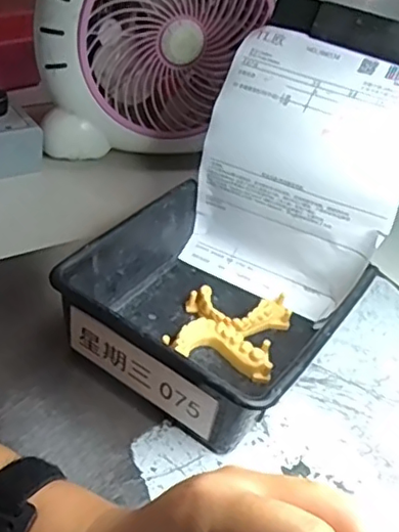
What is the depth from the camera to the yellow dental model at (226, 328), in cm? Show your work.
Opposite edges: (162, 336), (271, 375)
Actual span parallel to the image plane ≈ 8.5 cm
Span in pixels = √((271 - 162)² + (375 - 336)²) = 116 px
Focal length ≈ 620 px
Distance = focal length · actual span / span in pixels = 620 · 8.5 / 116 = 45.4 cm
